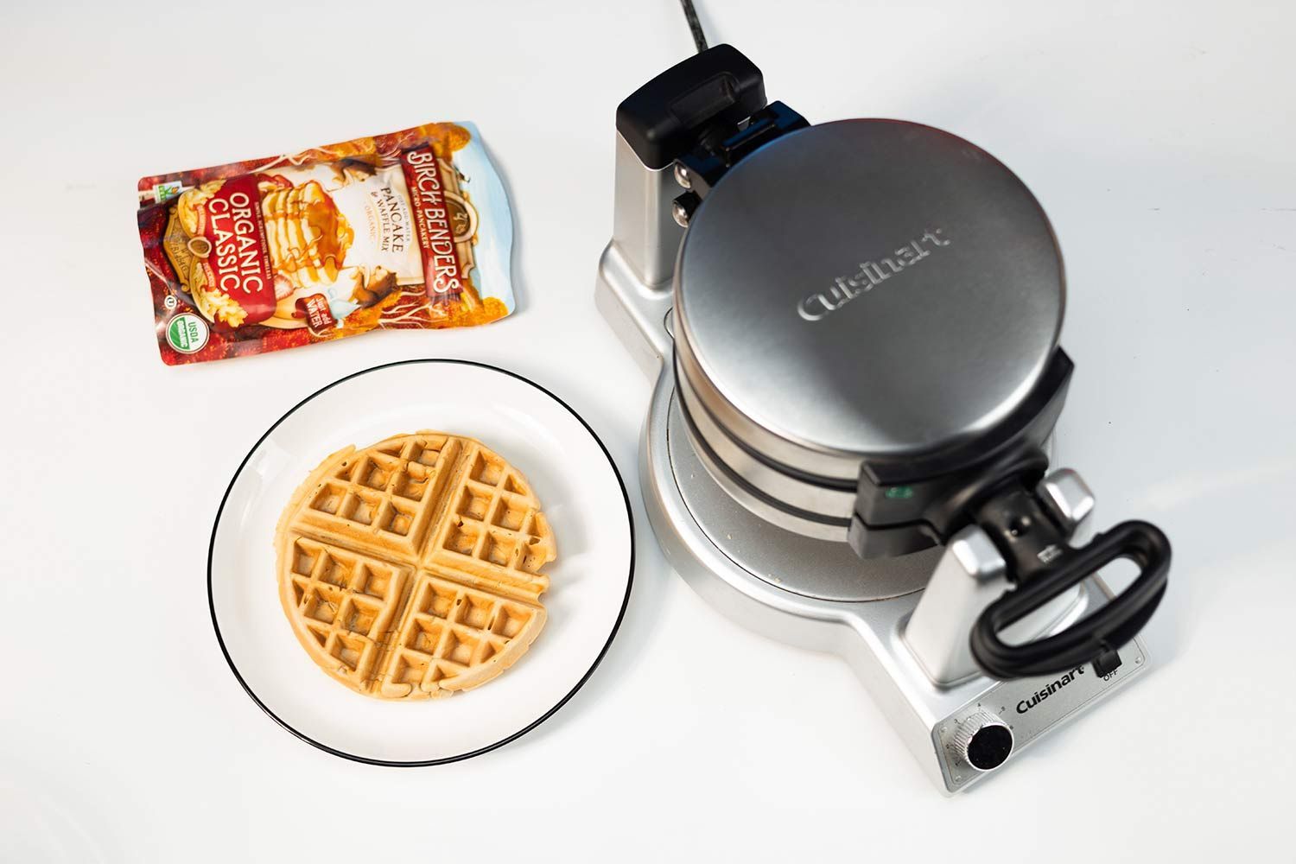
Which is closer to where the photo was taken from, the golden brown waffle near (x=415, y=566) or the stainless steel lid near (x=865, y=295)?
Should be the stainless steel lid.
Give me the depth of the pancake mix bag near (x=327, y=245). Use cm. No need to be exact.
117cm or so.
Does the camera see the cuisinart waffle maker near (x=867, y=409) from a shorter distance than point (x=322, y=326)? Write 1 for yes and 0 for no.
1
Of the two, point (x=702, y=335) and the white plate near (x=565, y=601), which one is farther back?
The white plate near (x=565, y=601) lies farther out.
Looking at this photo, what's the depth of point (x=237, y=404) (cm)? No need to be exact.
It's roughly 114cm from the lens.
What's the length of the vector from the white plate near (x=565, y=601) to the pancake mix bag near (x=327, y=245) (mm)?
I'd say 305mm.
